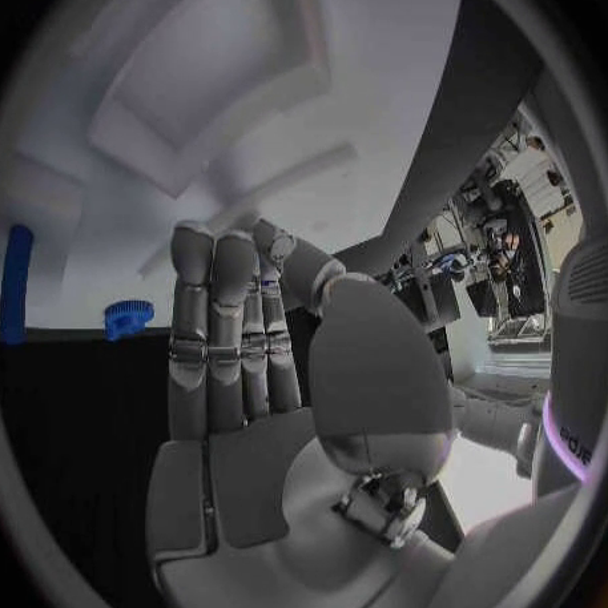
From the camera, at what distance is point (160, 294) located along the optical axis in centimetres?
16.1

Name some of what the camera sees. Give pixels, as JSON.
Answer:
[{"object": "blue peg", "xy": [16, 282]}, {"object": "board", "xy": [318, 68]}]

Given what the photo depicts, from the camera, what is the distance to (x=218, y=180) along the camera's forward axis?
0.080m

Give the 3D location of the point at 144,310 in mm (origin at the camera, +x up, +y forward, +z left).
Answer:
(-6, 152, 178)

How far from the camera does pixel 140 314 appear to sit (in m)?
0.149

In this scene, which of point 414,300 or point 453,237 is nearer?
point 414,300

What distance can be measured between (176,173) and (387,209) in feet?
0.637

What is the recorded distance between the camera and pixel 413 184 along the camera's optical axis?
146 millimetres

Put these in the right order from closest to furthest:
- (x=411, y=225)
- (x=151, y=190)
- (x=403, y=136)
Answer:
(x=151, y=190) → (x=403, y=136) → (x=411, y=225)

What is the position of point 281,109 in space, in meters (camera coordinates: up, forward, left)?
(0.069, 0.062, 0.010)

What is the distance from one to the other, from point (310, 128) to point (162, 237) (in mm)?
107

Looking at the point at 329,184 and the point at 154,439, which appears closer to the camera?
the point at 329,184

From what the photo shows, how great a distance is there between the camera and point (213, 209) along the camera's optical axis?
0.319 feet

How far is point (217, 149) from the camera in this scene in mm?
65

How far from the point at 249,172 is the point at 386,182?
0.113m

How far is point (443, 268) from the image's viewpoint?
121.1 cm

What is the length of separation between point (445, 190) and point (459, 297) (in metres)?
3.276

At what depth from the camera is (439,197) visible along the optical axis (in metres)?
0.180
